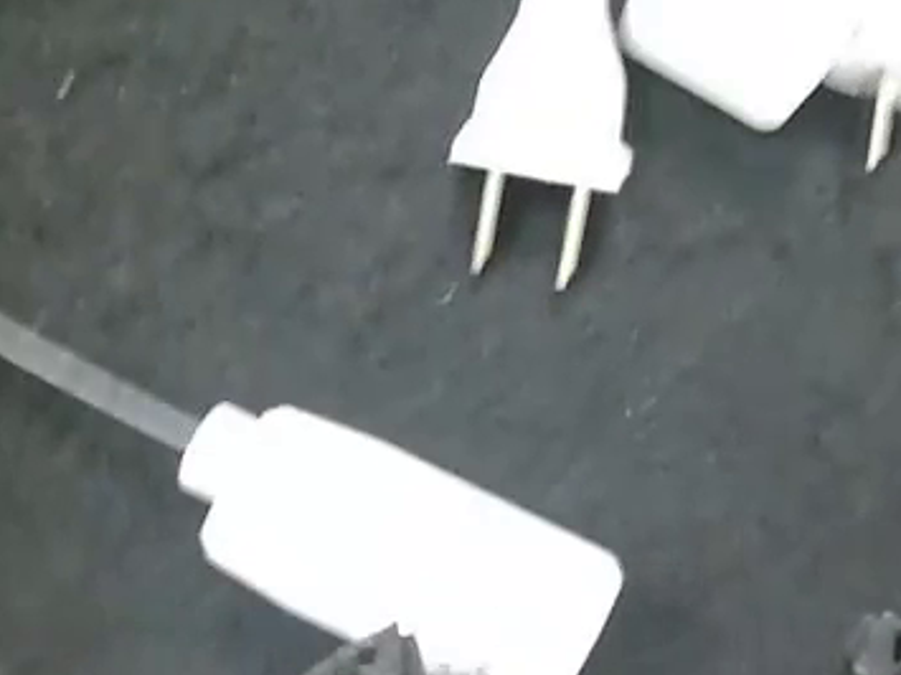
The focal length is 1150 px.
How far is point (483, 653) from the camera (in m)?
0.142
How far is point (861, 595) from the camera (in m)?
0.179
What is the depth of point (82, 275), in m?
0.163
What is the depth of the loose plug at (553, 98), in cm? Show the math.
Real size ≈ 2.1 cm
Opposite edges: (482, 72), (623, 124)
Size in the image = √((623 - 482)² + (124 - 72)²) = 150 px
Distance from the camera = focal length × real size / size in the image = 1150 × 2.1 / 150 = 16.1 cm
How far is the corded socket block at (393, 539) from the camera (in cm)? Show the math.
Real size ≈ 2.5 cm
Opposite edges: (346, 637), (431, 464)
Size in the image = √((431 - 346)² + (637 - 464)²) = 193 px
Distance from the camera = focal length × real size / size in the image = 1150 × 2.5 / 193 = 14.9 cm
